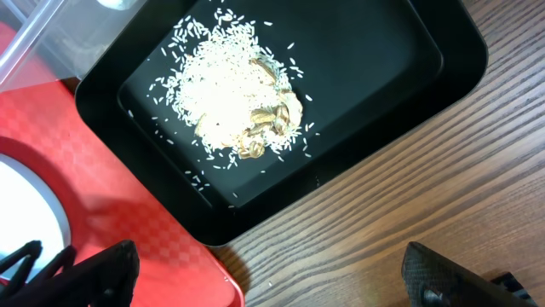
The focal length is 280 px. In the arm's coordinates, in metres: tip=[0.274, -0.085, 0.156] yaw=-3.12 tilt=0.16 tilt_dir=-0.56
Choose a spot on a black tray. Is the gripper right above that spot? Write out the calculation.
Black tray: pixel (390, 55)
Going straight down, the gripper lands at: (295, 131)
Gap right in the image ≈ 0.071 m
Gap up in the image ≈ 0.065 m
Image right, in the arm's axes = (cos(yaw), sin(yaw)) = (cos(-3.12), sin(-3.12)) = (-1.000, -0.022)
Image up, in the arm's axes = (-sin(yaw), cos(yaw)) = (0.022, -1.000)
Move = gap right · image right + gap up · image up = 0.071 · (-1.000, -0.022) + 0.065 · (0.022, -1.000) = (-0.070, -0.067) m
New position = tip + move = (0.274, -0.085) + (-0.070, -0.067) = (0.204, -0.152) m
Distance to move = √((-0.070)² + (-0.067)²) = 0.097 m
Lined up (within 0.02 m)? 0.097 ≥ 0.02, so no
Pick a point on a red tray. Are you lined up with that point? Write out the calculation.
Red tray: pixel (114, 211)
Going straight down, the gripper lands at: (295, 131)
Gap right in the image ≈ -0.204 m
Gap up in the image ≈ -0.108 m
Image right, in the arm's axes = (cos(yaw), sin(yaw)) = (cos(-3.12), sin(-3.12)) = (-1.000, -0.022)
Image up, in the arm's axes = (-sin(yaw), cos(yaw)) = (0.022, -1.000)
Move = gap right · image right + gap up · image up = -0.204 · (-1.000, -0.022) + (-0.108) · (0.022, -1.000) = (0.202, 0.112) m
New position = tip + move = (0.274, -0.085) + (0.202, 0.112) = (0.476, 0.027) m
Distance to move = √(0.202² + 0.112²) = 0.231 m
Lined up (within 0.02 m)? 0.231 ≥ 0.02, so no
